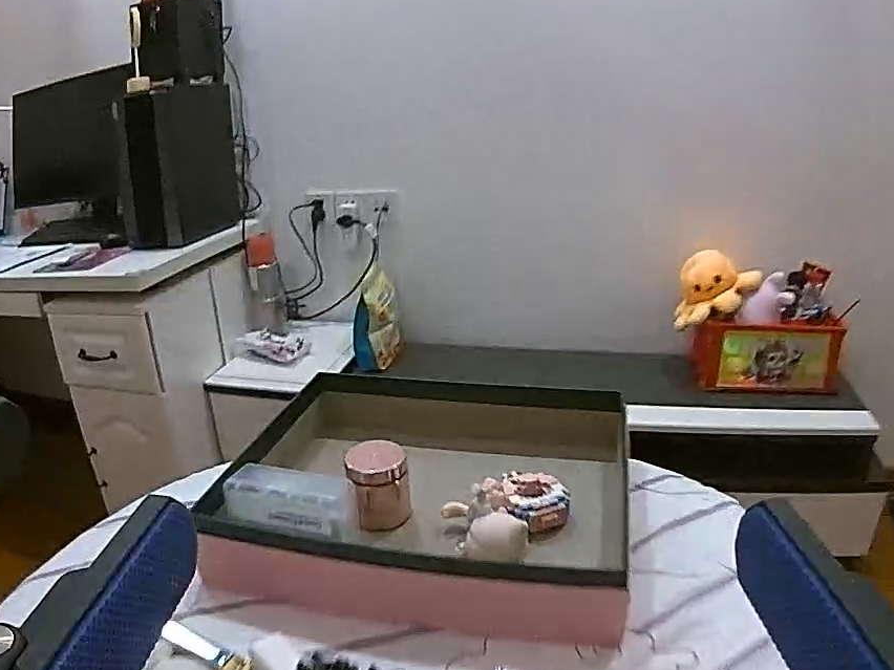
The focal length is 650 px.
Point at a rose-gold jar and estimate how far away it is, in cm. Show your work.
Location: (378, 484)
Endpoints: (372, 441), (383, 530)
Size in pixels = sqrt((383 - 372)**2 + (530 - 441)**2) = 90 px
True size ~ 6.4 cm
Depth = focal length * true size / size in pixels = 650 * 6.4 / 90 = 46.2 cm
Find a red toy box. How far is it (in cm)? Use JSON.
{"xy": [769, 353], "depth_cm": 124.4}
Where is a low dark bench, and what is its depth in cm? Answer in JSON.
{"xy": [685, 380], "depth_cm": 135.7}
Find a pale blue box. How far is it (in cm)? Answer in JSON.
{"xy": [292, 502], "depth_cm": 38.6}
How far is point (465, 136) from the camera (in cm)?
144.2
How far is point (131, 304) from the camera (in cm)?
113.8
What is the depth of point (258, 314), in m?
1.555
